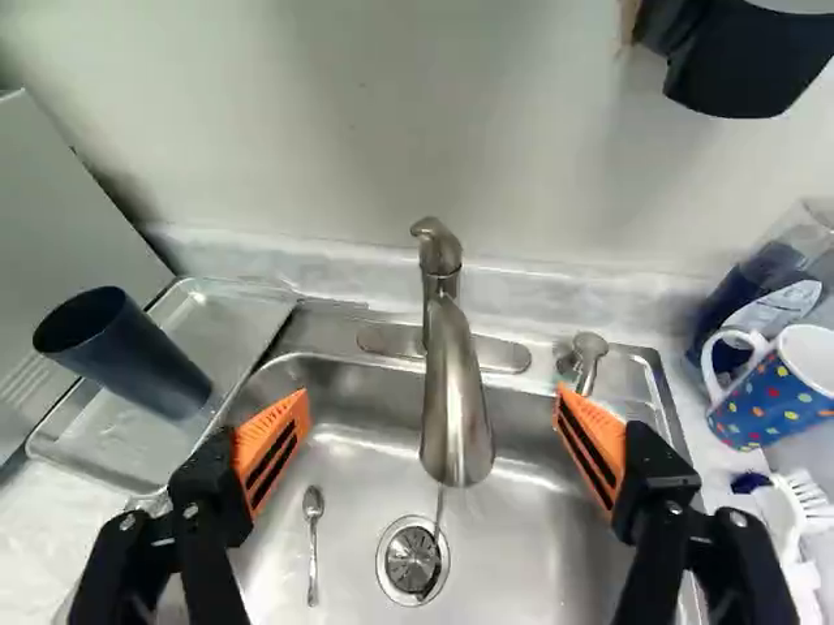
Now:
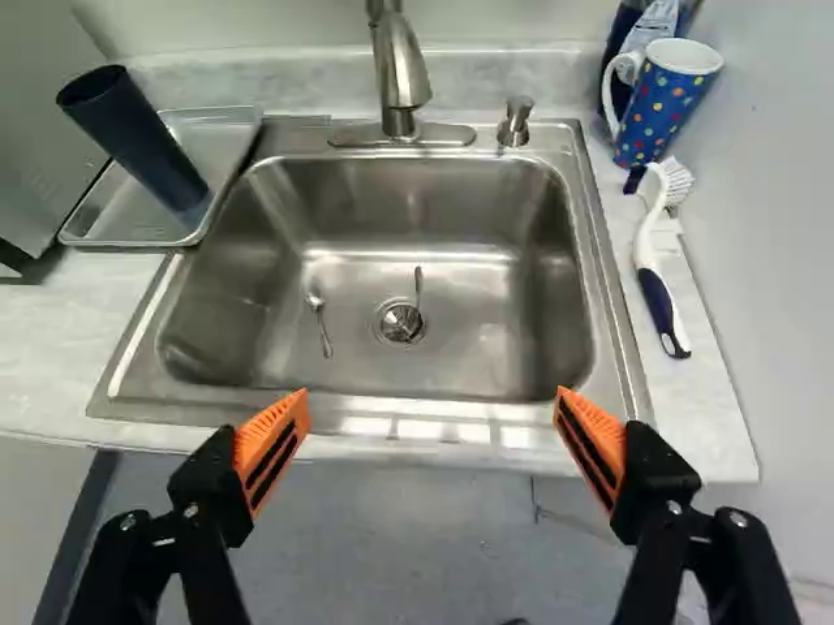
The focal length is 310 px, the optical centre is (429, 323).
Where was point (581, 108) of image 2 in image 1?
[660, 335]
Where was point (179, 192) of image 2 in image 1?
[176, 404]
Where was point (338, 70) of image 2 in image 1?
[381, 270]
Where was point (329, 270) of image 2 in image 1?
[335, 463]
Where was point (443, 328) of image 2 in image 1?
[468, 582]
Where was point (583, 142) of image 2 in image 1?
[666, 389]
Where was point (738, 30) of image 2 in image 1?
out of view
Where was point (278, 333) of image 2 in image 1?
[259, 556]
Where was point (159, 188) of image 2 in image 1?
[149, 405]
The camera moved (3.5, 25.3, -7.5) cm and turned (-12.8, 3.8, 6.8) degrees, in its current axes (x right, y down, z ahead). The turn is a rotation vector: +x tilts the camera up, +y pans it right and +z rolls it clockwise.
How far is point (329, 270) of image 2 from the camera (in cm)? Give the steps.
Same point in image 1: (335, 463)
Lens distortion: small
With the camera's turn undone = (335, 463) rotated by (12.8, -3.8, -6.8) degrees = (333, 399)
Disparity in y = 399 - 270 = 129 px
Pixels from centre = 399 - 323 = 76 px
Depth = (focal length * move down - pixels from centre * move ahead) / disparity = (310 * 25.3 - 76 * (-7.5)) / 129 = (7843 - (-570)) / 129 = 8413 / 129 = 65.2 cm
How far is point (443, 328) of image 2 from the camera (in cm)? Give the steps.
Same point in image 1: (468, 582)
Lens distortion: small
With the camera's turn undone = (468, 582) rotated by (12.8, -3.8, -6.8) degrees = (466, 476)
Disparity in y = 476 - 328 = 148 px
Pixels from centre = 476 - 323 = 153 px
Depth = (focal length * move down - pixels from centre * move ahead) / disparity = (310 * 25.3 - 153 * (-7.5)) / 148 = (7843 - (-1147.5)) / 148 = 8990.5 / 148 = 60.7 cm
